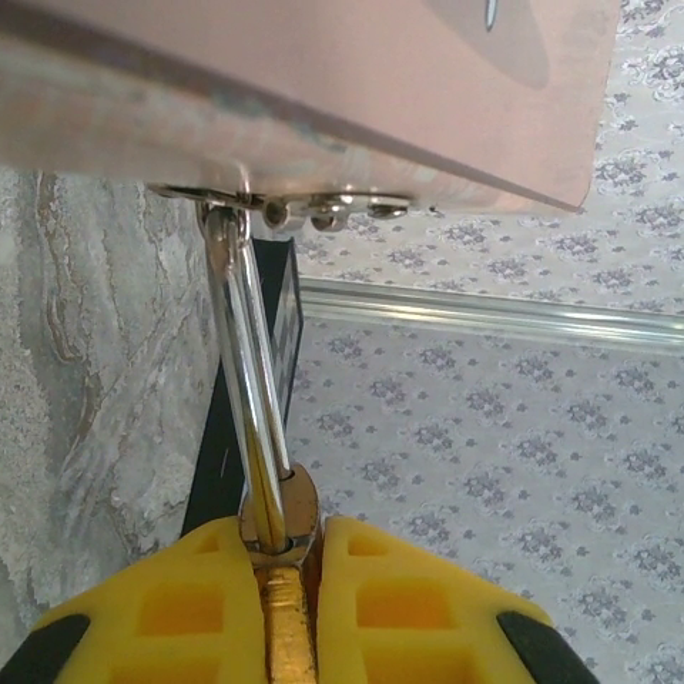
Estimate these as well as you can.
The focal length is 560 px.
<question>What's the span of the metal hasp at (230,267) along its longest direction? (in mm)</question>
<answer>49 mm</answer>
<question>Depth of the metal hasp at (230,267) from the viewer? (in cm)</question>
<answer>7.8 cm</answer>
